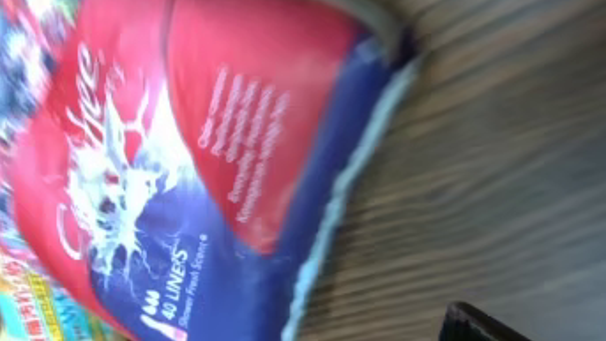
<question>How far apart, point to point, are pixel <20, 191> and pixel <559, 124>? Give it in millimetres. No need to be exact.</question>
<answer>171 millimetres</answer>
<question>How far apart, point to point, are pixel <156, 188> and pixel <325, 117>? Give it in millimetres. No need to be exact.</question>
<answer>56 millimetres</answer>
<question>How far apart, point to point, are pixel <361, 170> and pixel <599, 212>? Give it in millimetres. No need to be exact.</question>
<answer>67 millimetres</answer>
